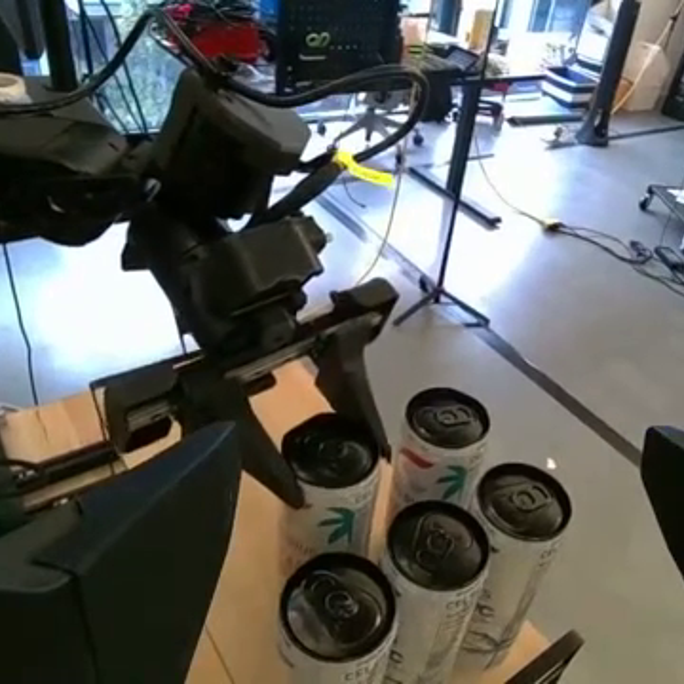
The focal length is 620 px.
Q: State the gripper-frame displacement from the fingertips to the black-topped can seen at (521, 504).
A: The black-topped can seen at (521, 504) is 6 centimeters to the right, 15 centimeters down and 20 centimeters forward.
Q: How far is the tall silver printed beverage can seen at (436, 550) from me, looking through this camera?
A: Its depth is about 32 centimeters.
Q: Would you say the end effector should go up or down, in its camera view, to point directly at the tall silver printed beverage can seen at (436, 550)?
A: That's a move down.
